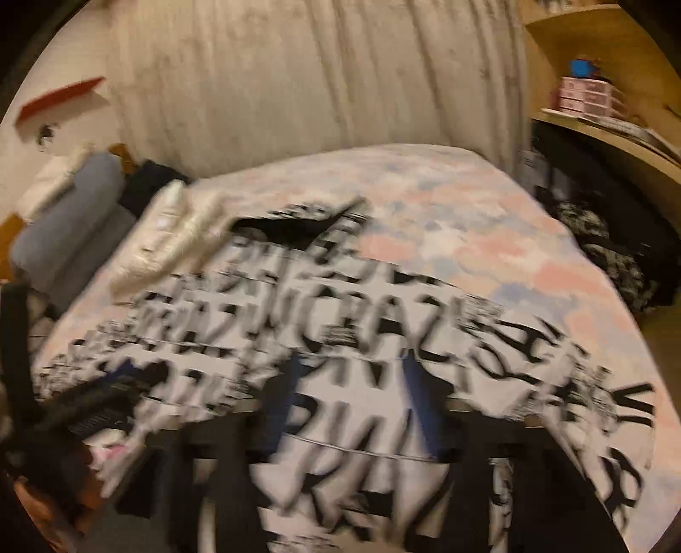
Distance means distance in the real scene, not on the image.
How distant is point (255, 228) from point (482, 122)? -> 47.3in
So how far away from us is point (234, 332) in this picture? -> 11.2in
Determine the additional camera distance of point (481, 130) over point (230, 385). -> 30.6in
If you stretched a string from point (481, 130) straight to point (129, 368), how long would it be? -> 59.1in
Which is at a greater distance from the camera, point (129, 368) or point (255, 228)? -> Point (255, 228)
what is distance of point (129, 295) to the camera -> 15.3in
